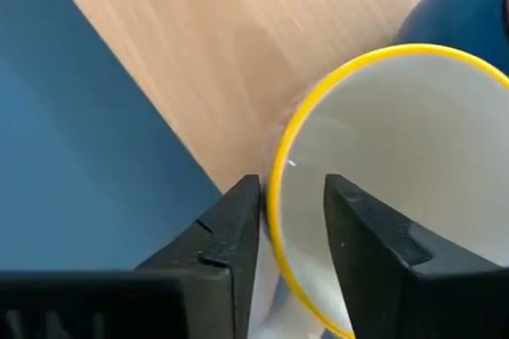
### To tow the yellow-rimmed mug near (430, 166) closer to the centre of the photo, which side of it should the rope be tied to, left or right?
left

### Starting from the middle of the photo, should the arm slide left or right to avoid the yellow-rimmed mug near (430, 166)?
left

